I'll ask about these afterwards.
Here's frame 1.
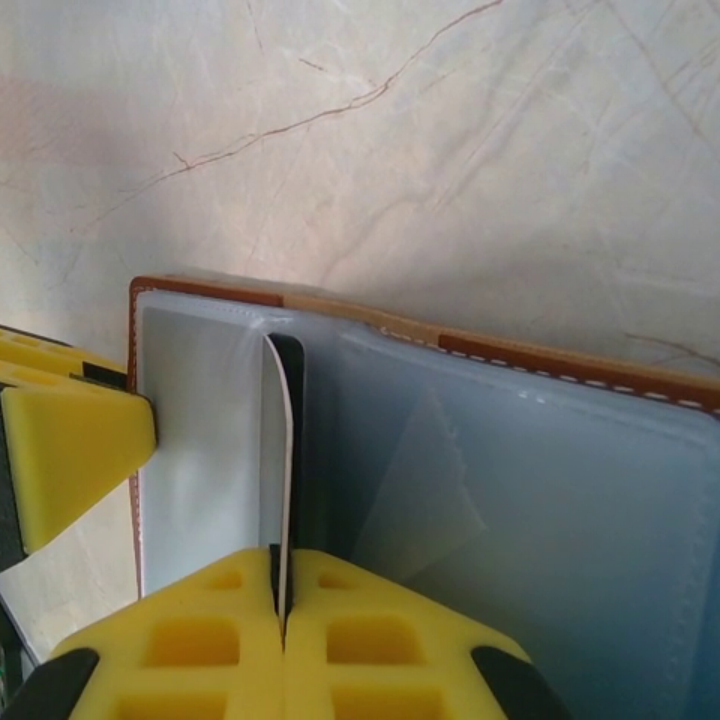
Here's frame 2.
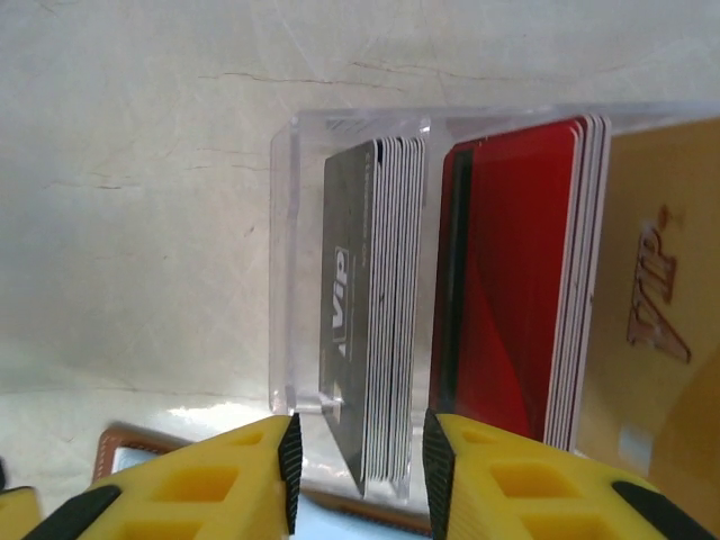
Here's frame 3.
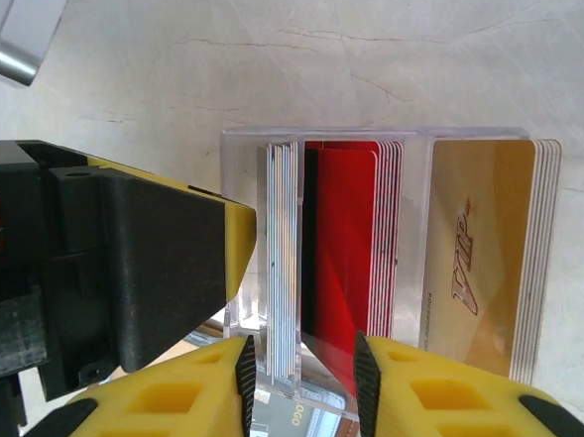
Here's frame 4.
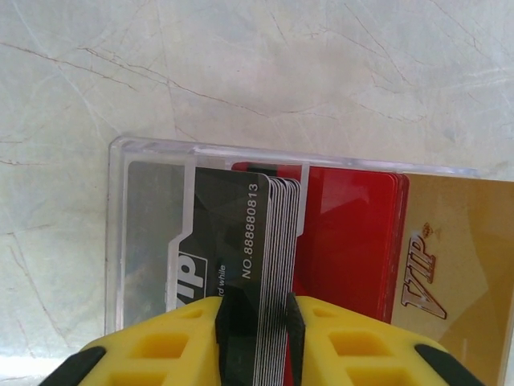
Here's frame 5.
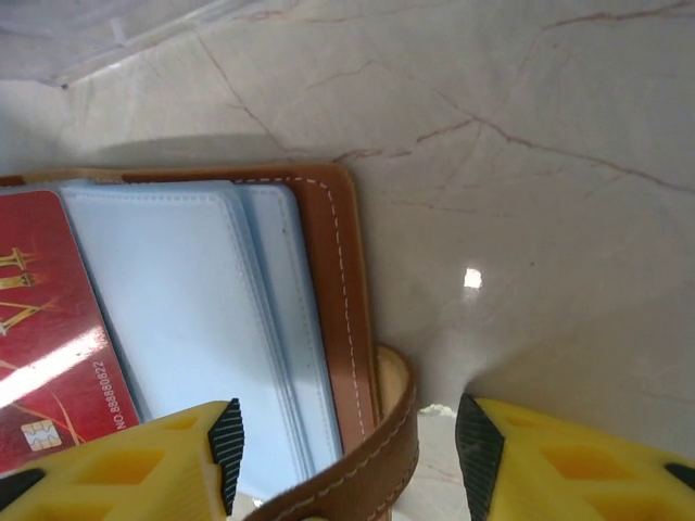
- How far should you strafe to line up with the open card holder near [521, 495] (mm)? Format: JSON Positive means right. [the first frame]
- {"right_mm": 32}
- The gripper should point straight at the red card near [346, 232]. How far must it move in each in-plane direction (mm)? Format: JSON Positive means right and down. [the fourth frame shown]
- {"right_mm": 27, "down_mm": -19}
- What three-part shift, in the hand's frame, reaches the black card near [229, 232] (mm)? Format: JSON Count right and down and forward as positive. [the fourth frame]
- {"right_mm": -8, "down_mm": -26, "forward_mm": 3}
